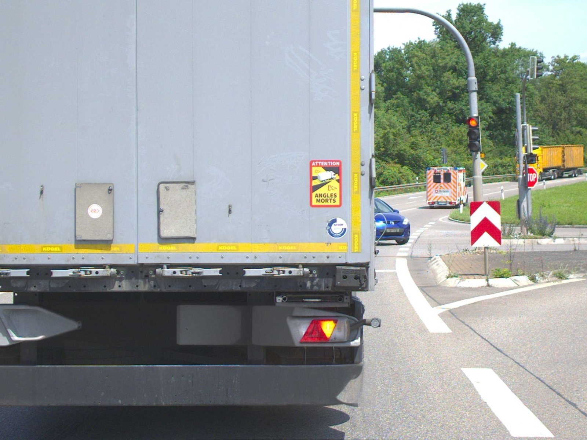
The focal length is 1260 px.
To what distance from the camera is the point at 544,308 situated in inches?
660

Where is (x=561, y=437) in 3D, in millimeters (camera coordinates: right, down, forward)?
(1704, 1370, 7982)

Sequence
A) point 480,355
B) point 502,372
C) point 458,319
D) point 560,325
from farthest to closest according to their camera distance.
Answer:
point 458,319 > point 560,325 > point 480,355 > point 502,372

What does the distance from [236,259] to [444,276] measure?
660 inches

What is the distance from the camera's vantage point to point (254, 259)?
6664 millimetres

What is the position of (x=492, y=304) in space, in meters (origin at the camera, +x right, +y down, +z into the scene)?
(2.79, 1.17, 17.58)

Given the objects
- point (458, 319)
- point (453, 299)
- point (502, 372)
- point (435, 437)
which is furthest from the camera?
point (453, 299)

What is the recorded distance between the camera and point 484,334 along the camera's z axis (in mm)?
13742

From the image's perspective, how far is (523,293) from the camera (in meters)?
19.2

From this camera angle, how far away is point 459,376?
1055 centimetres

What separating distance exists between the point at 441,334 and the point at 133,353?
711cm

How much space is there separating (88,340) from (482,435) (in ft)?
8.54

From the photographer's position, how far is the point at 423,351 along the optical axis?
12226 mm

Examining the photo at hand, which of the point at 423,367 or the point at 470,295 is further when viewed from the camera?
the point at 470,295

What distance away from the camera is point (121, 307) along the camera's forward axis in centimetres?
913

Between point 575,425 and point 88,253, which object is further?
point 575,425

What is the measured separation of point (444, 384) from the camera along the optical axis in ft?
33.0

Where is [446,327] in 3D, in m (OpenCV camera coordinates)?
(1.77, 1.24, 14.60)

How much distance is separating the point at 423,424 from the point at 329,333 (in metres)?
1.68

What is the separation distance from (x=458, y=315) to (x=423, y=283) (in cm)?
533

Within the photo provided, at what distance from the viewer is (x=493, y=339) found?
13.4 meters

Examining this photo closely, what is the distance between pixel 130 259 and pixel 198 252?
0.37m

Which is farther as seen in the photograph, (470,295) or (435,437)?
(470,295)
